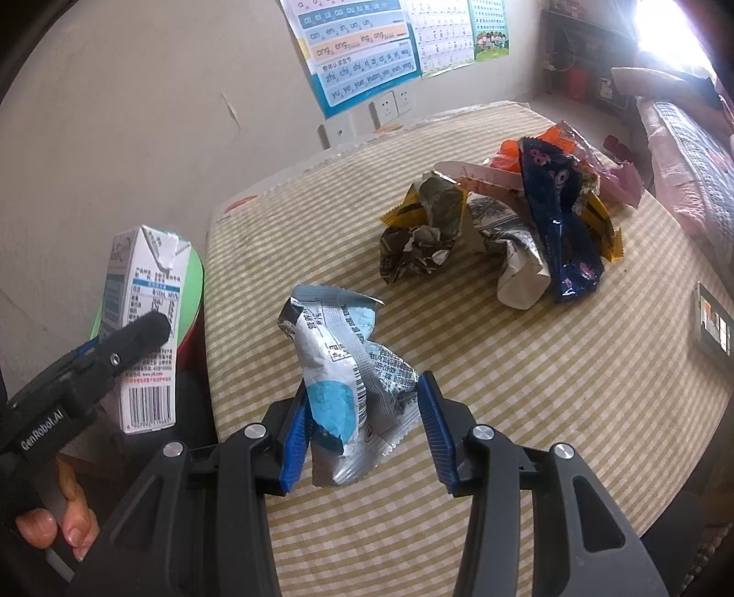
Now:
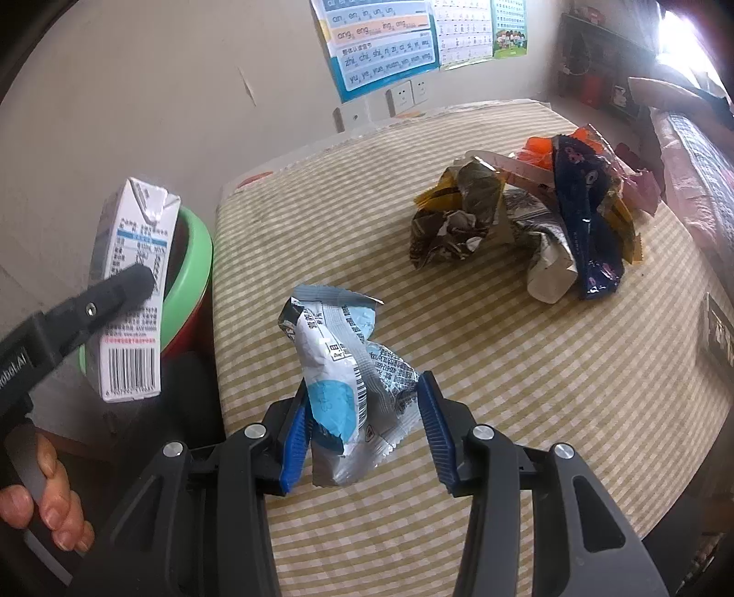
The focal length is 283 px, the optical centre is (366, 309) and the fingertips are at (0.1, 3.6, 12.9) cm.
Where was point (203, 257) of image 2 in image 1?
[195, 282]
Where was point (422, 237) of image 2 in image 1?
[389, 254]
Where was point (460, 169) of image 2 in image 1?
[421, 185]
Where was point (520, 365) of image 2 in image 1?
[493, 373]
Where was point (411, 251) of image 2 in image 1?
[381, 269]
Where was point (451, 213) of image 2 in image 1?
[416, 229]
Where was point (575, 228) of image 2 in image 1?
[546, 231]
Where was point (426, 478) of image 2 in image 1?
[420, 476]
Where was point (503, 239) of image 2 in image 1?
[475, 247]
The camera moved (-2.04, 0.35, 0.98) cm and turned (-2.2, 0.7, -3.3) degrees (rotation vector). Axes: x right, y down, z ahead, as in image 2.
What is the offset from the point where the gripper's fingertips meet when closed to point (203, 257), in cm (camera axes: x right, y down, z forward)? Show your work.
In image 1: (195, 282)
Lens distortion: too large to triangulate
Estimated depth ≈ 24.4 cm
Right of the camera ≈ -16.3 cm
Down from the camera ≈ -5.2 cm
Offset = (right, down, depth) - fingertips = (-16.3, -5.2, 24.4) - (0.1, 3.6, 12.9) = (-16.4, -8.8, 11.5) cm
Would the fingertips close on that exact spot? no
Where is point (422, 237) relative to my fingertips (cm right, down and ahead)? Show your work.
In image 1: (389, 254)
Lens distortion: small
With the camera's turn undone = (389, 254) rotated by (2.2, -0.7, 3.3) degrees = (389, 244)
Parallax in x = 389 - 422 = -33 px
Pixels from centre = 389 - 366 = 23 px
Depth = (focal length × move right - pixels from centre × move ahead) / parallax = (283 × (-2.04) - 23 × 0.98) / (-33) = (-577.32 - 22.54) / (-33) = -599.86 / (-33) = 18.2 cm
Right of the camera ≈ 3.7 cm
Down from the camera ≈ -4.8 cm
Offset = (right, down, depth) - fingertips = (3.7, -4.8, 18.2) - (0.1, 3.6, 12.9) = (3.6, -8.4, 5.3) cm
Would the fingertips close on that exact spot? no
